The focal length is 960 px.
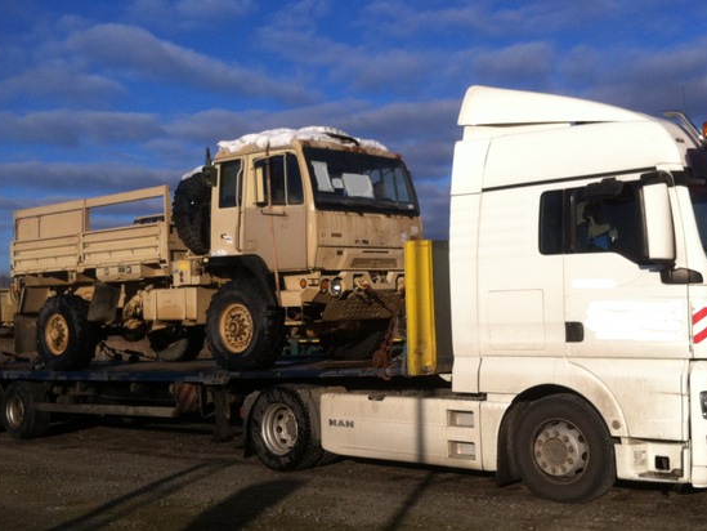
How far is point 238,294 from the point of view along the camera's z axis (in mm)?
11135

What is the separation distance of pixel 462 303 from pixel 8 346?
15.6 meters

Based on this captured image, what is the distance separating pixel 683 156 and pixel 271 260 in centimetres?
512

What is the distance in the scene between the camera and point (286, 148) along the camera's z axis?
11211 millimetres

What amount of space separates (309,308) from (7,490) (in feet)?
12.6

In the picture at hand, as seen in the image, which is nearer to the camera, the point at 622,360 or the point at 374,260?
the point at 622,360

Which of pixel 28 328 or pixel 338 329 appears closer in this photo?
pixel 338 329

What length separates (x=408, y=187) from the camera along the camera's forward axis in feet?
39.8

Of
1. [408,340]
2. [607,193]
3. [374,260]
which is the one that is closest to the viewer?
[607,193]

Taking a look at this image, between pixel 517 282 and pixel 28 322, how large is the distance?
9996mm

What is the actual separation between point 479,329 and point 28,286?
9.39 m

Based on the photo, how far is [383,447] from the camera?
953cm

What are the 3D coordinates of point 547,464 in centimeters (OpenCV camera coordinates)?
(163, 167, 807)

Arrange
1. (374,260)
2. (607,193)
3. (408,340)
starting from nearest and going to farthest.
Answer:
(607,193), (408,340), (374,260)

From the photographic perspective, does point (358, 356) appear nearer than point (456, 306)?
No

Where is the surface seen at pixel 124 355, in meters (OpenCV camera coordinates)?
(-4.08, 1.59, 17.07)

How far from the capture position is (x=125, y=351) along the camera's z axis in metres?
17.0

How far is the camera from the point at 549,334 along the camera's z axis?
26.6ft

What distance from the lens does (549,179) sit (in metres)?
8.23

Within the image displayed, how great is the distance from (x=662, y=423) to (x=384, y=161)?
18.1 feet

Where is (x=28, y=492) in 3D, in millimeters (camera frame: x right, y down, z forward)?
(-3371, 2361, 9941)

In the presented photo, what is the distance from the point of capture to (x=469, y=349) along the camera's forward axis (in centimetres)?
863

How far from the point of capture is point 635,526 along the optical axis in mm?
7454
